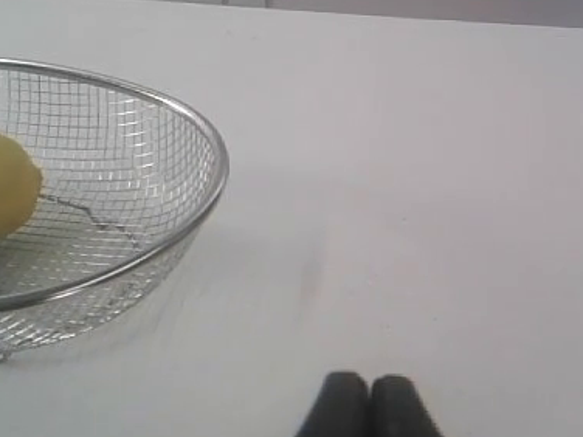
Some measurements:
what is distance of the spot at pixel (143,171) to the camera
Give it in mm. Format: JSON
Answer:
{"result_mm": 440}
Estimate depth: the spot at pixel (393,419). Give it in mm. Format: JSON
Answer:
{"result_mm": 101}
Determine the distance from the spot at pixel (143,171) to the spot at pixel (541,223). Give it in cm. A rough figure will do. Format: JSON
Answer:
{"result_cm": 23}
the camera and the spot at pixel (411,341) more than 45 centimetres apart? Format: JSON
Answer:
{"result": false}
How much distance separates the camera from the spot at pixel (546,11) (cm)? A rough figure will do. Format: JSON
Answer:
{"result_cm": 107}
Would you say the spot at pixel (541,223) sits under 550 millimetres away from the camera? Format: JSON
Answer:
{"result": true}
